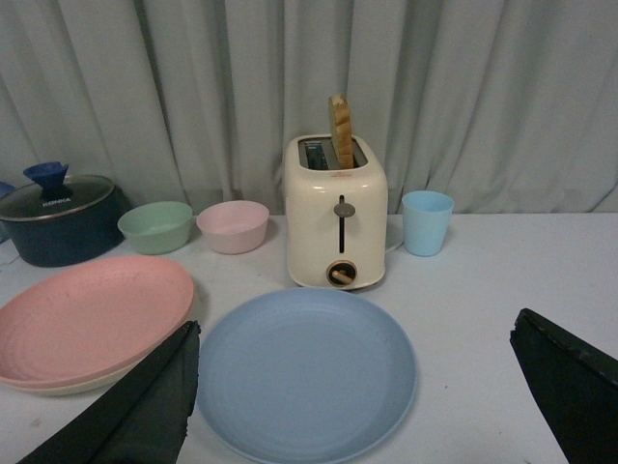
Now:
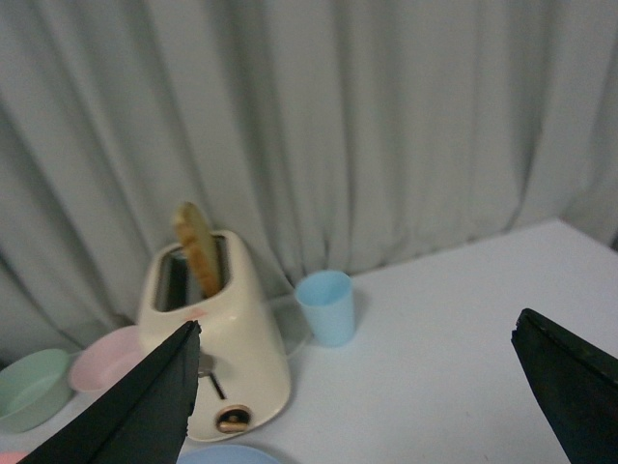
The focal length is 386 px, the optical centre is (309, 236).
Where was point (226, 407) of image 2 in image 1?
[340, 260]
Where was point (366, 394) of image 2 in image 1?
[449, 292]
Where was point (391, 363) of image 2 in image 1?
[472, 277]
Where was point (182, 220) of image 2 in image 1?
[341, 102]
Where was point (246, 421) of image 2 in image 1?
[352, 278]
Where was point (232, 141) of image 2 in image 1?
[389, 52]
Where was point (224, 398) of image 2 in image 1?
[341, 251]
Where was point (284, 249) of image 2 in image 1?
[392, 169]
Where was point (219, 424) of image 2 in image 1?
[332, 272]
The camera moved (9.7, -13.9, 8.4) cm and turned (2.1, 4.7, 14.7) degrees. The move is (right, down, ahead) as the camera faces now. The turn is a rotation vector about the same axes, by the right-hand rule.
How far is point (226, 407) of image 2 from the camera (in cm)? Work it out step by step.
Same point in image 1: (340, 260)
Lens distortion: small
Without the rotation = (340, 260) rotated by (-2.1, -4.7, -14.7) degrees = (316, 269)
Shift in y = 269 - 407 = -138 px
Pixels from centre = 269 - 236 = 33 px
Depth = (focal length * move down - pixels from centre * move ahead) / shift = (386 * (-13.9) - 33 * 8.4) / (-138) = (-5365.4 - 277.2) / (-138) = -5642.6 / (-138) = 40.9 cm
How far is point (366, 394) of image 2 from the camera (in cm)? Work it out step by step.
Same point in image 1: (449, 292)
Lens distortion: small
Without the rotation = (449, 292) rotated by (-2.1, -4.7, -14.7) degrees = (426, 272)
Shift in y = 272 - 394 = -122 px
Pixels from centre = 272 - 236 = 36 px
Depth = (focal length * move down - pixels from centre * move ahead) / shift = (386 * (-13.9) - 36 * 8.4) / (-122) = (-5365.4 - 302.4) / (-122) = -5667.8 / (-122) = 46.5 cm
